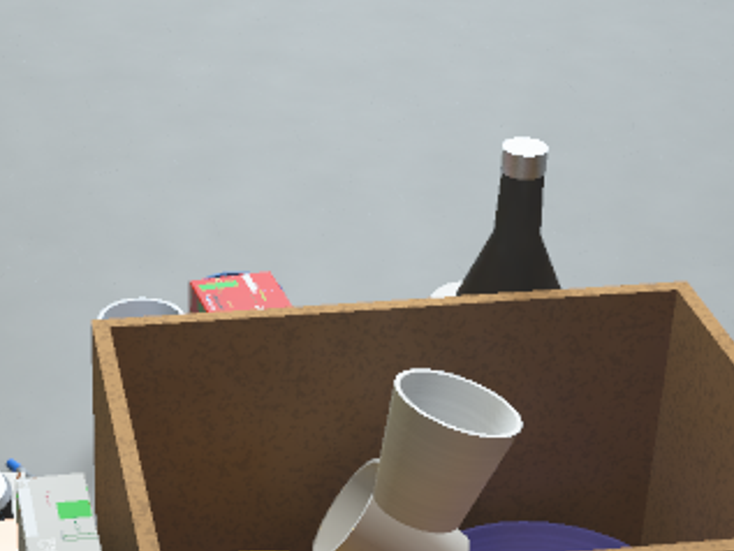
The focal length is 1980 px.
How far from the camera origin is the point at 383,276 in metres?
1.810

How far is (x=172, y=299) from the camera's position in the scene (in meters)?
1.752

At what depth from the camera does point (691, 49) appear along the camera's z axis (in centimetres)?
235.3

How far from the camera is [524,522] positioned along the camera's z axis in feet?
4.498

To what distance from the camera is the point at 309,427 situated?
1.322m

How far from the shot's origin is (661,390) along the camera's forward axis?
1371 mm
